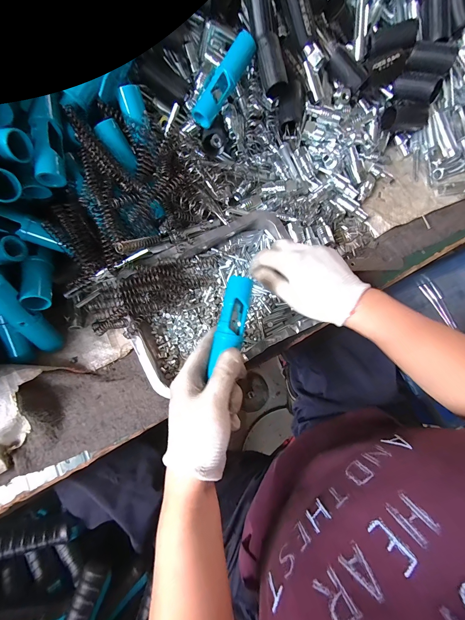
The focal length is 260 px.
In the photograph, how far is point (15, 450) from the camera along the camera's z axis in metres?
0.321

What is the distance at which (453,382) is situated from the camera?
0.939 ft

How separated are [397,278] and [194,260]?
0.303 metres

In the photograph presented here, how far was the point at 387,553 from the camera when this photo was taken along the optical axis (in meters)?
0.198

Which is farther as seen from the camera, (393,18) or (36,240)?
(393,18)

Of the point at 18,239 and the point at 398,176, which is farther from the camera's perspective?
the point at 398,176

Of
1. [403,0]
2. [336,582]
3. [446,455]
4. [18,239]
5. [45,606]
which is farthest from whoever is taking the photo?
[403,0]

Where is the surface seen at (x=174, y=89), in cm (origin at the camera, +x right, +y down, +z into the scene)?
(-8.0, -30.3, 36.3)

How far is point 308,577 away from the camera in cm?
20.6

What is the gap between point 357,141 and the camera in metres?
0.406

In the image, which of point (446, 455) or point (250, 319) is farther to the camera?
point (250, 319)

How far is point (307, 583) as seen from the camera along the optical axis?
20.3 centimetres

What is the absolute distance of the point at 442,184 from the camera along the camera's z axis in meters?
0.426

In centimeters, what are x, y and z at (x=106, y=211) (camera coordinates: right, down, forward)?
(-14.9, -11.7, 31.2)

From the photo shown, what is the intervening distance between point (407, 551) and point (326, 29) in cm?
65.2

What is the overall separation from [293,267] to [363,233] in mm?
182

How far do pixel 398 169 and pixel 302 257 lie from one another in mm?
301

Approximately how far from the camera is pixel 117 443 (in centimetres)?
33.0

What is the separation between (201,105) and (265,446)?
866 mm

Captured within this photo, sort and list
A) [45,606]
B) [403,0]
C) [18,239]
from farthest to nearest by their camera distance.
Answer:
[403,0] → [45,606] → [18,239]

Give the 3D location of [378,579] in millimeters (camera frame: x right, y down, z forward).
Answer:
(105, 194, 190)

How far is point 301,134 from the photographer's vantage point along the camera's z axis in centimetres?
40.9

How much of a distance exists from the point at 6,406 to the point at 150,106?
0.430m
